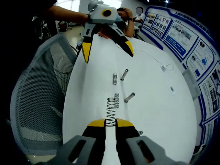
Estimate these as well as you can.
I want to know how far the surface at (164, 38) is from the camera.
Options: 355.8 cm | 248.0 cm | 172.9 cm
172.9 cm
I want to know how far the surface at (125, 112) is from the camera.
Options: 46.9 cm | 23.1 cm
23.1 cm
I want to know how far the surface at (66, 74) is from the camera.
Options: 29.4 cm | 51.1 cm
29.4 cm
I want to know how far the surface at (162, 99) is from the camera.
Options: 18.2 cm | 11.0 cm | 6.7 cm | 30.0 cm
30.0 cm
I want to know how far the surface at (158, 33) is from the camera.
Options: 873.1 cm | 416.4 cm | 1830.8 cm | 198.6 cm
198.6 cm
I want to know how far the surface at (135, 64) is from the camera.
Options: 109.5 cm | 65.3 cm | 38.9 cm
38.9 cm
